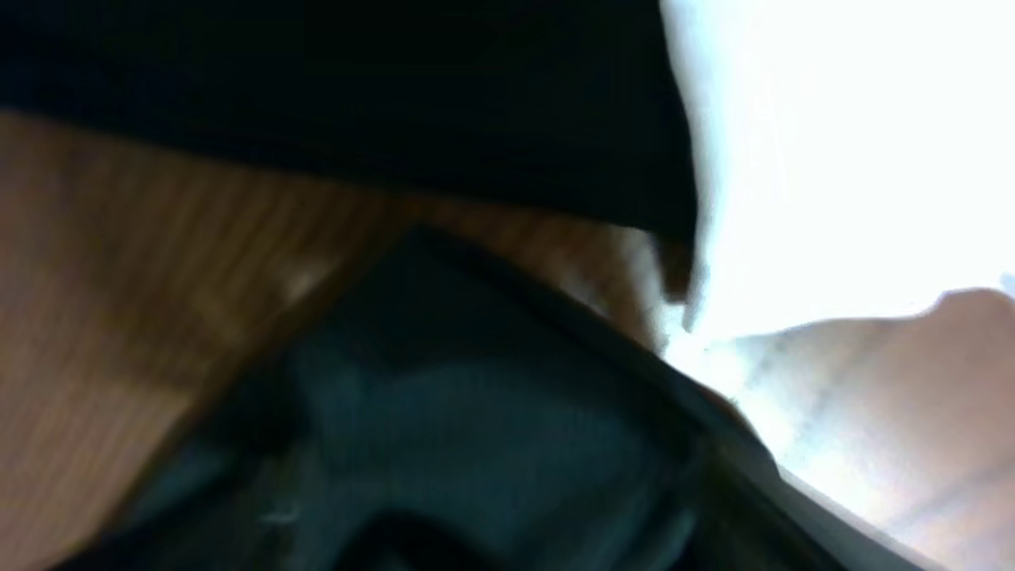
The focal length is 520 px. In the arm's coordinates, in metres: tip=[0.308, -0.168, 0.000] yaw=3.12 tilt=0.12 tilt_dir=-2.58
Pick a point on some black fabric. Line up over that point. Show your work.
Black fabric: at (495, 100)
Going straight down, the gripper lands at: (497, 438)
Offset right in the picture ~ 0.000 m
Offset up in the picture ~ 0.065 m
Picture right, in the arm's axes = (cos(yaw), sin(yaw)) = (cos(3.12), sin(3.12)) = (-1.000, 0.022)
Picture up, in the arm's axes = (-sin(yaw), cos(yaw)) = (-0.022, -1.000)
Move = offset right * picture right + offset up * picture up = 0.000 * (-1.000, 0.022) + 0.065 * (-0.022, -1.000) = (-0.001, -0.065) m
Target = tip + move = (0.308, -0.168) + (-0.001, -0.065) = (0.307, -0.233) m
Length of the move = sqrt((-0.001)**2 + (-0.065)**2) = 0.065 m
Lined up before the move (within 0.02 m)? 0.065 >= 0.02, so no
